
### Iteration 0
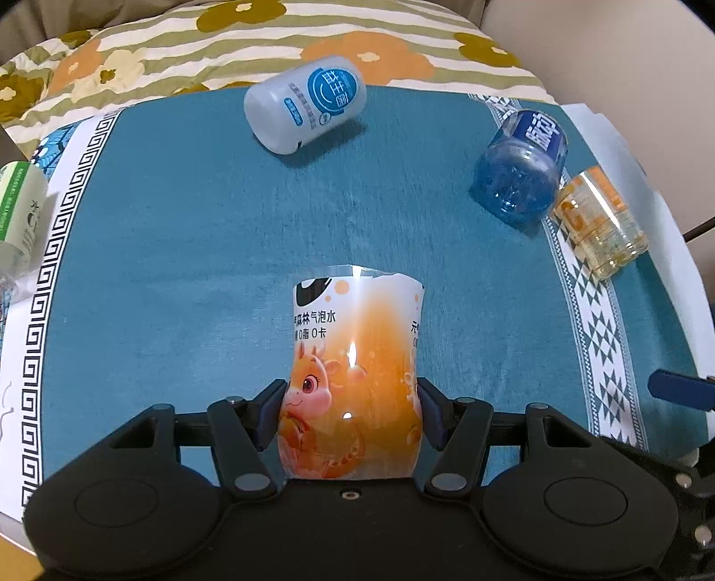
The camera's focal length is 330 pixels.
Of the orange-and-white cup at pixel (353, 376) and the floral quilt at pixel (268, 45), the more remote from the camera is the floral quilt.

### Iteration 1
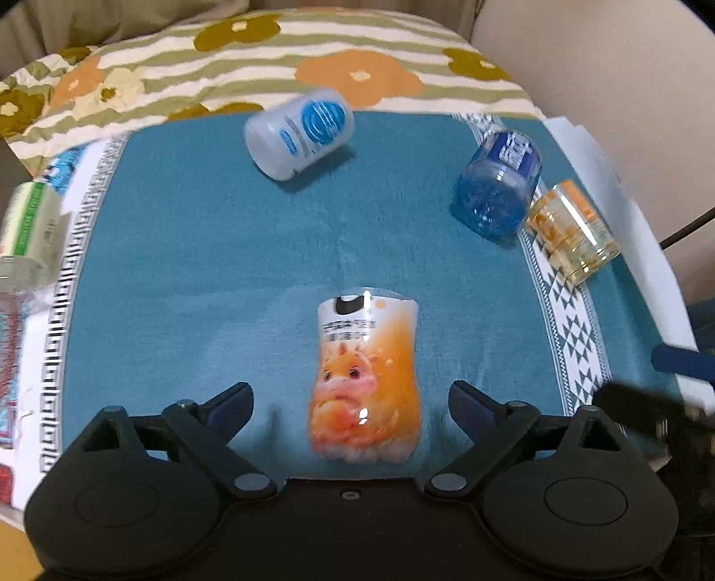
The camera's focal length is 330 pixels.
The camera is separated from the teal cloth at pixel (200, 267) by 23.1 centimetres.
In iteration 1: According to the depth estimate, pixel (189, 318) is 21.6 centimetres from the camera.
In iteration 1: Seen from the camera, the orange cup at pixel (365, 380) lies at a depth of 15.5 centimetres.
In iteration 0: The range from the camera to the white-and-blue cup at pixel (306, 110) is 19.1 centimetres.
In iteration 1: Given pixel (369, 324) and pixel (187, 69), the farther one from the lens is pixel (187, 69).
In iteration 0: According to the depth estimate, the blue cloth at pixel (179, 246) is 20.1 centimetres from the camera.
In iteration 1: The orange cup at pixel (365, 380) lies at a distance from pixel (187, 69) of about 91.9 centimetres.
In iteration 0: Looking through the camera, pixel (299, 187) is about 22.5 centimetres away.
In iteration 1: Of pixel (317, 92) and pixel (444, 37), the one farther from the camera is pixel (444, 37).
